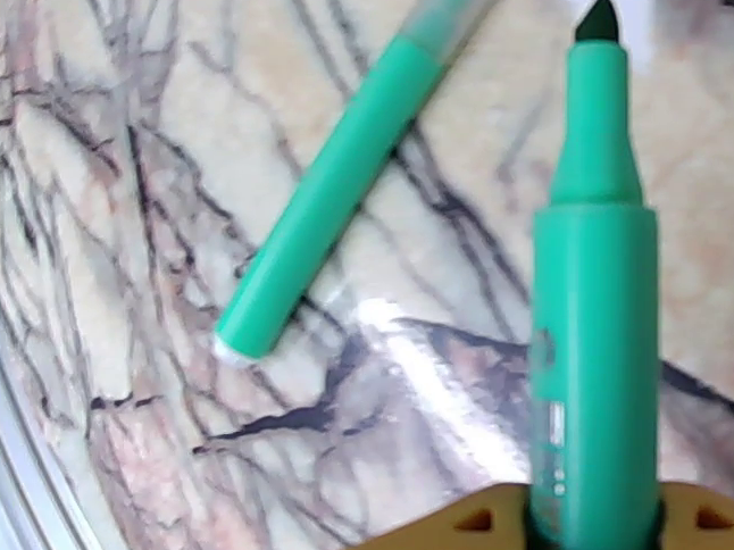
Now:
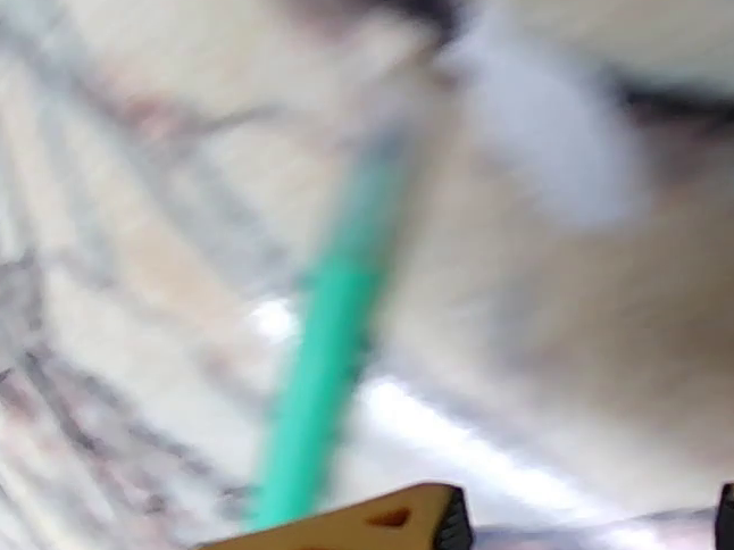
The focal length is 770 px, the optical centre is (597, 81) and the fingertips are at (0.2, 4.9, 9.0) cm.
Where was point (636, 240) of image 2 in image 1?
[649, 79]
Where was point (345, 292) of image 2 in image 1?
[403, 79]
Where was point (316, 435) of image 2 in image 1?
[335, 201]
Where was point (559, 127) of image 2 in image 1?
out of view
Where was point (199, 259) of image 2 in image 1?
[303, 55]
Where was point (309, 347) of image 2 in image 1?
[351, 112]
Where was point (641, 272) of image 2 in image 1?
[646, 107]
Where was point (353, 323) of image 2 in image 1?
[404, 108]
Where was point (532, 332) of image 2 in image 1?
[538, 145]
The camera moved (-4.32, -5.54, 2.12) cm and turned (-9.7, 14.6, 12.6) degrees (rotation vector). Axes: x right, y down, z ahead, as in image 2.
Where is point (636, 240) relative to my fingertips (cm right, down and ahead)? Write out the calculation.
Same point in image 1: (649, 79)
Lens distortion: small
Without the rotation = (649, 79) rotated by (9.7, -14.6, -12.6) degrees = (435, -43)
Parallax in y = -43 − 240 = -283 px
Pixels from centre = -43 − 81 = -124 px
Depth = (focal length × move down − pixels from centre × move ahead) / parallax = (770 × (-5.54) − (-124) × 2.12) / (-283) = (-4265.8 − (-262.88)) / (-283) = -4002.92 / (-283) = 14.1 cm
Right of the camera = (x − centre x) × depth / focal length = (636 − 597) × 14.1 / 770 = 0.7 cm
Down from the camera = (y − centre y) × depth / focal length = (240 − 81) × 14.1 / 770 = 2.9 cm
From the fingertips = (right, down, depth) − fingertips = (0.7, 2.9, 14.1) − (0.2, 4.9, 9.0) = (0.5, -2.0, 5.1) cm
Would the fingertips close on that exact spot? no
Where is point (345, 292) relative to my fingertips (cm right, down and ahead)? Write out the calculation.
Same point in image 1: (403, 79)
Lens distortion: small
Without the rotation = (403, 79) rotated by (9.7, -14.6, -12.6) degrees = (162, 12)
Parallax in y = 12 − 292 = -280 px
Pixels from centre = 12 − 81 = -69 px
Depth = (focal length × move down − pixels from centre × move ahead) / parallax = (770 × (-5.54) − (-69) × 2.12) / (-280) = (-4265.8 − (-146.28)) / (-280) = -4119.52 / (-280) = 14.7 cm
Right of the camera ≈ -5.2 cm
Down from the camera ≈ 4.3 cm
From the fingertips = (right, down, depth) − fingertips = (-5.2, 4.3, 14.7) − (0.2, 4.9, 9.0) = (-5.4, -0.6, 5.7) cm
Would the fingertips close on that exact spot? no
